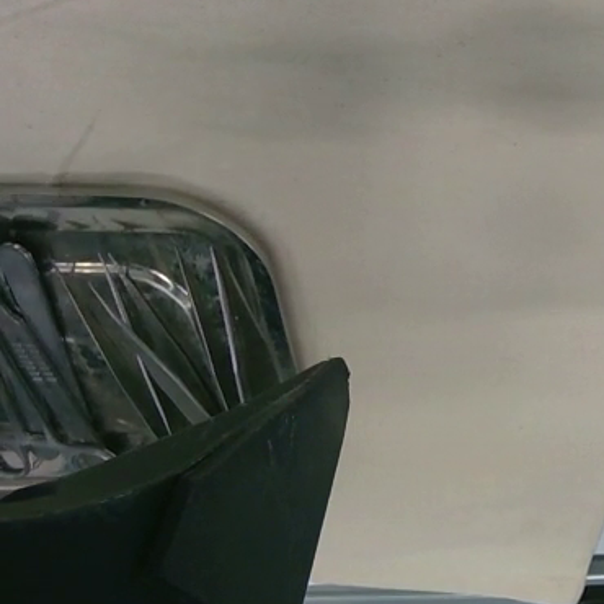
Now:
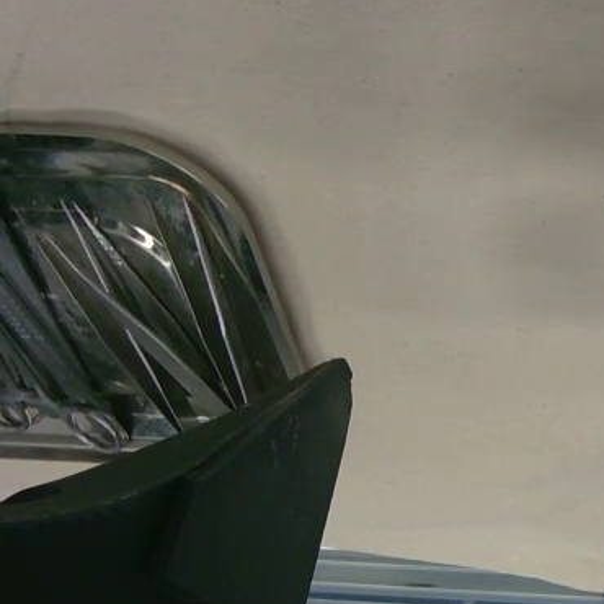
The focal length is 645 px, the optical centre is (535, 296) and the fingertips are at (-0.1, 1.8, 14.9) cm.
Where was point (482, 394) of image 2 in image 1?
[465, 414]
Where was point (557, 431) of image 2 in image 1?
[530, 449]
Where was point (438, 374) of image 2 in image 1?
[427, 396]
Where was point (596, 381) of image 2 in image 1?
[567, 400]
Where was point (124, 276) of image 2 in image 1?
[143, 319]
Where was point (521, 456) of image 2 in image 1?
[497, 474]
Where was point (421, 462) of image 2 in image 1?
[406, 486]
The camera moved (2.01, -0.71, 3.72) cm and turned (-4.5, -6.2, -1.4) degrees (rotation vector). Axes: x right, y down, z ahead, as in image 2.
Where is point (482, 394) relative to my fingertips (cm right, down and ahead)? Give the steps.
Same point in image 1: (465, 414)
Lens distortion: small
Without the rotation = (465, 414) rotated by (4.5, 6.2, 1.4) degrees = (533, 361)
Shift in x = 533 - 482 = 51 px
Pixels from centre = 533 - 535 = -2 px
Depth = (focal length * move right - pixels from centre * move ahead) / shift = (645 * 2.01 - (-2) * 3.72) / 51 = (1296.45 - (-7.44)) / 51 = 1303.89 / 51 = 25.6 cm
Right of the camera = (x - centre x) * depth / focal length = (482 - 535) * 25.6 / 645 = -2.1 cm
Down from the camera = (y - centre y) * depth / focal length = (394 - 296) * 25.6 / 645 = 3.9 cm
From the fingertips = (right, down, depth) - fingertips = (-2.1, 3.9, 25.6) - (-0.1, 1.8, 14.9) = (-2.0, 2.1, 10.7) cm
Between the fingers? no
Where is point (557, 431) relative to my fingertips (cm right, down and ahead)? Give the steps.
Same point in image 1: (530, 449)
Lens distortion: small
Without the rotation = (530, 449) rotated by (4.5, 6.2, 1.4) degrees = (596, 398)
Shift in x = 596 - 557 = 39 px
Pixels from centre = 596 - 535 = 61 px
Depth = (focal length * move right - pixels from centre * move ahead) / shift = (645 * 2.01 - 61 * 3.72) / 39 = (1296.45 - 226.92) / 39 = 1069.53 / 39 = 27.4 cm
Right of the camera = (x - centre x) * depth / focal length = (557 - 535) * 27.4 / 645 = 0.9 cm
Down from the camera = (y - centre y) * depth / focal length = (431 - 296) * 27.4 / 645 = 5.7 cm
From the fingertips = (right, down, depth) - fingertips = (0.9, 5.7, 27.4) - (-0.1, 1.8, 14.9) = (1.0, 3.9, 12.5) cm
Between the fingers? no
